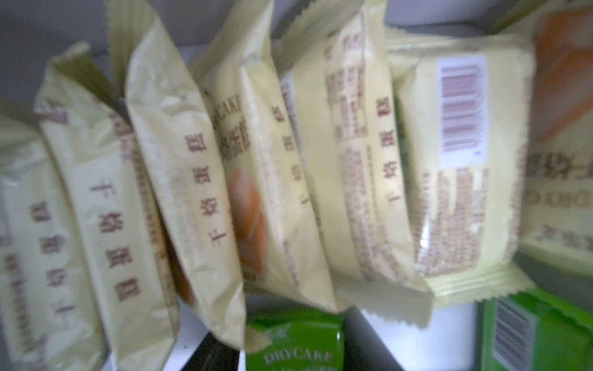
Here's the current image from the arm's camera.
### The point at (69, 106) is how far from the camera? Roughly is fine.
2 inches

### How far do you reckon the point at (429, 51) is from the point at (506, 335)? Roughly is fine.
4 inches

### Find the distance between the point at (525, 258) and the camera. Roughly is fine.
3 inches

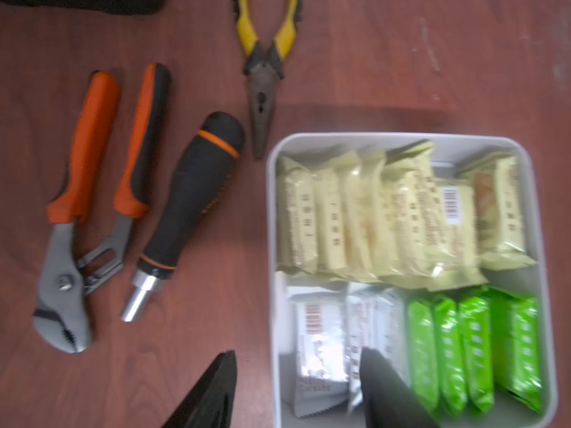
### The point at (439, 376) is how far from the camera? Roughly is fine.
7 inches

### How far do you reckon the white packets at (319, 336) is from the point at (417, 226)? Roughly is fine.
4 inches

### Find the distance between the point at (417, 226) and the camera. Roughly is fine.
7 inches

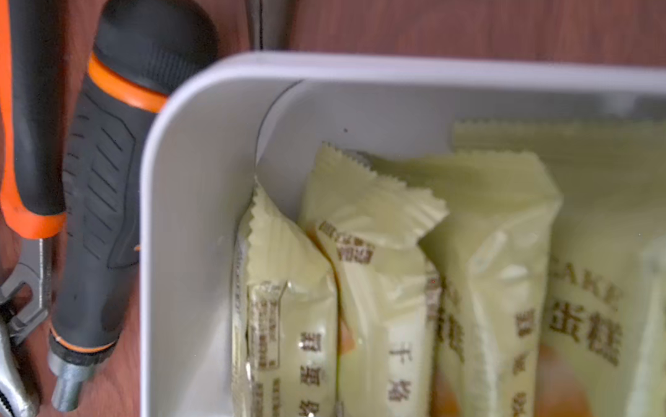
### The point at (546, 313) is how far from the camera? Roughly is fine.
4 inches

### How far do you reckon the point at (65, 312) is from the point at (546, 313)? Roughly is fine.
6 inches

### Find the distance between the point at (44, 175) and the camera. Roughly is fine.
5 inches

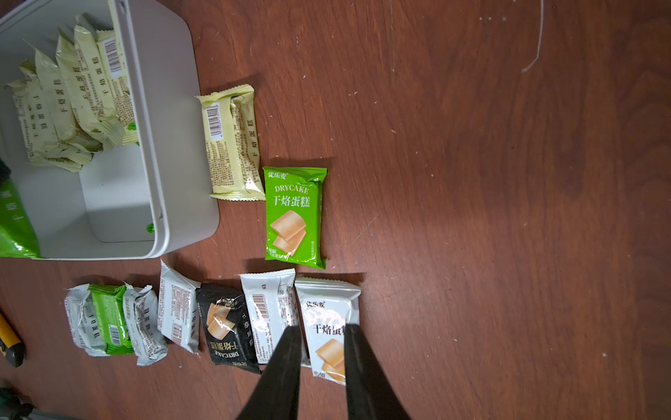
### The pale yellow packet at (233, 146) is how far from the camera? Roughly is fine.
7 inches

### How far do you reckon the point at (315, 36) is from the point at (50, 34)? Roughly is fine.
9 inches

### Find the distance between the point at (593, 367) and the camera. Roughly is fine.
6 inches

